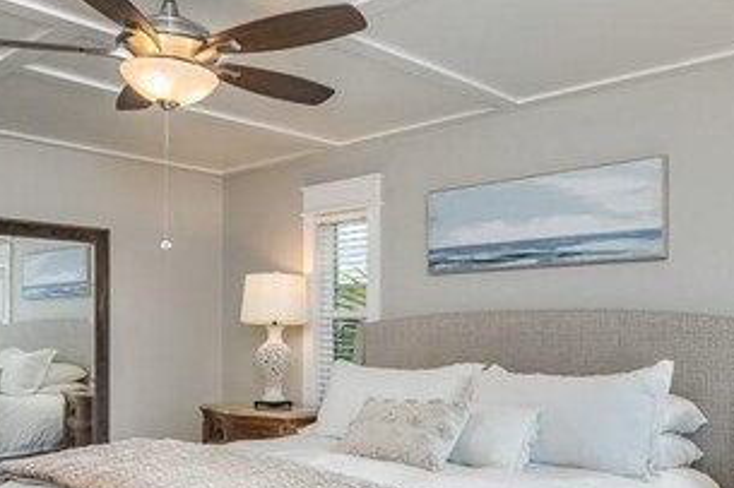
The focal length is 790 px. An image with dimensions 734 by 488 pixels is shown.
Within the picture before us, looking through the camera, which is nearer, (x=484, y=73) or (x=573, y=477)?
(x=573, y=477)

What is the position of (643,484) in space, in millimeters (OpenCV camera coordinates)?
(978, 853, 2704)

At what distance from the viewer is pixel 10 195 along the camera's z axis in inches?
190

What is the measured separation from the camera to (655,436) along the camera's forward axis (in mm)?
2840

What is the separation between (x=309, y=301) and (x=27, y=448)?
6.49 ft

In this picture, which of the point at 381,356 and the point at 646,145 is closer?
the point at 646,145

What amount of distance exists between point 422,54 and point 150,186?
8.93 feet

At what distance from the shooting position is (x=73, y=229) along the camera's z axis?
16.6 feet

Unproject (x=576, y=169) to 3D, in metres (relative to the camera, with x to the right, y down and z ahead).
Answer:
(1.02, -0.35, 3.93)

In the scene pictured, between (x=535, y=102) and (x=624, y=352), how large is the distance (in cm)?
135

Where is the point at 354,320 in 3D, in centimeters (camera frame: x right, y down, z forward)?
(-8, 50, 496)

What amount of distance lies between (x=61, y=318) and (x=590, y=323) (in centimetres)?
328

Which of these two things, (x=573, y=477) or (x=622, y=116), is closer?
(x=573, y=477)

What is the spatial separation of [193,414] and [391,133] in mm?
2478

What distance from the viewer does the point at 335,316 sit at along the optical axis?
5.06 m

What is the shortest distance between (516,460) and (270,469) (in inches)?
37.0

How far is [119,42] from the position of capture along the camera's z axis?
96.0 inches

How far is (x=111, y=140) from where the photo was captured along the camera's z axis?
16.3ft

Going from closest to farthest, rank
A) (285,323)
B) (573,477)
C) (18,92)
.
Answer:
(573,477)
(18,92)
(285,323)

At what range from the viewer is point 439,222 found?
4.44m

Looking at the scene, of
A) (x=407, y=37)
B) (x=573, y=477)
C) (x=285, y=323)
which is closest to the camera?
(x=573, y=477)

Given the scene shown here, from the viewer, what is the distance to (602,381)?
9.99 ft

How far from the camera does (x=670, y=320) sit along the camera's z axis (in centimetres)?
342
